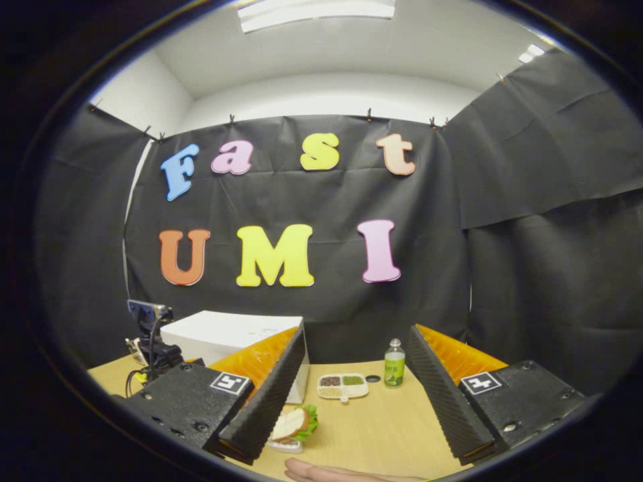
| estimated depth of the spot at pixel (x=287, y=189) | 0.96 metres |
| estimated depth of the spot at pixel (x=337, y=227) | 0.93 metres |
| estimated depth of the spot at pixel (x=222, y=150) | 0.99 metres |
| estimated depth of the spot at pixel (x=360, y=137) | 1.00 metres |
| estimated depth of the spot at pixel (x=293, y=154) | 0.99 metres |
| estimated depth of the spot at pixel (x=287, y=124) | 1.02 metres |
